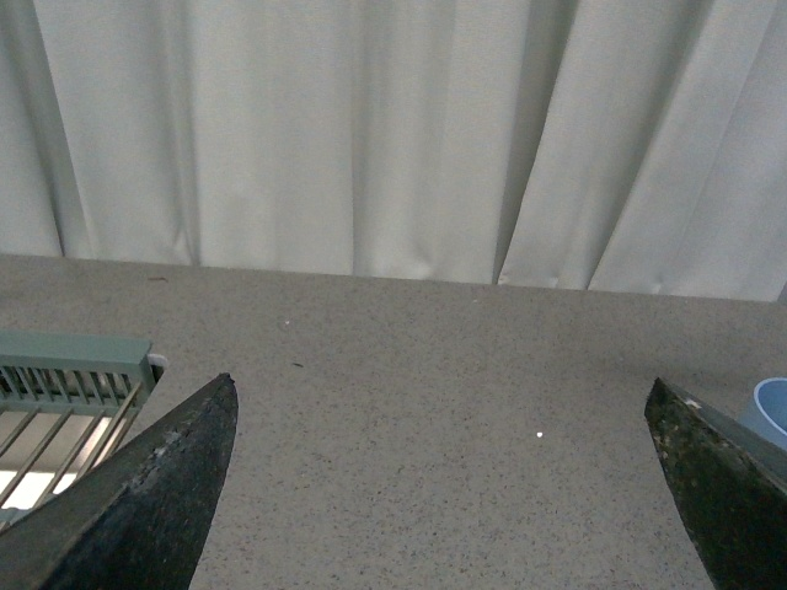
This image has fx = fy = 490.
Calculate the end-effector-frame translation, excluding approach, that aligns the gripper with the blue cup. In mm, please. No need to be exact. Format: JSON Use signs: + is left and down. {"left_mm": -255, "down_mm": 177}
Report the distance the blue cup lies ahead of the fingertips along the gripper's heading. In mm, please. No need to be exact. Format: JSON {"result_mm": 180}
